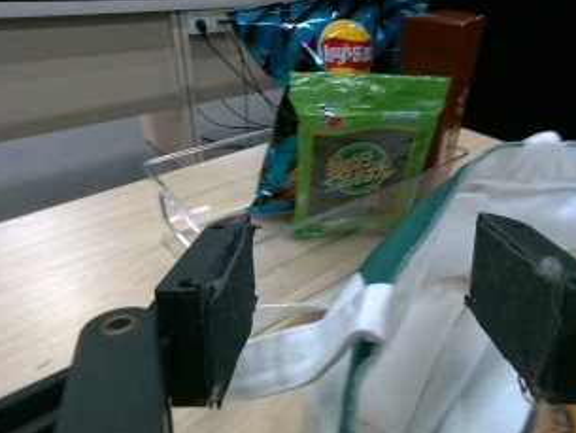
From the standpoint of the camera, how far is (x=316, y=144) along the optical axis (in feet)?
1.093

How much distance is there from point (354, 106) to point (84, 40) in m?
0.638

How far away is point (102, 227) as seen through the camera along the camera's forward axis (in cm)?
53.9

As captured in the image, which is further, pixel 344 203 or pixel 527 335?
pixel 344 203

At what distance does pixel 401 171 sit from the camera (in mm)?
350

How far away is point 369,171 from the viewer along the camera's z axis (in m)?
0.351

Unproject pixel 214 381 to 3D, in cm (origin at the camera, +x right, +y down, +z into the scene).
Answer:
(-1.3, 3.0, 7.7)

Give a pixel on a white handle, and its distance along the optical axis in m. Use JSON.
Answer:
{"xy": [308, 346], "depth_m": 0.136}

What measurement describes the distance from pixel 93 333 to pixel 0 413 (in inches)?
0.59

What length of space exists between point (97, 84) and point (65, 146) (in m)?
0.648

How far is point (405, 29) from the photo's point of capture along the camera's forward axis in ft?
1.127

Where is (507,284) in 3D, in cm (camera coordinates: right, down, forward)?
(4.6, 1.4, 8.1)

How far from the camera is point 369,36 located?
0.338 m

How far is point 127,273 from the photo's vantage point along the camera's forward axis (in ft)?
1.468

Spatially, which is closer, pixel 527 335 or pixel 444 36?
pixel 527 335

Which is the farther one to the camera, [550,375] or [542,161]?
[542,161]

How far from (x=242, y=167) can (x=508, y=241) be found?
17.71 inches

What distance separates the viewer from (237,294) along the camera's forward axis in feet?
0.292
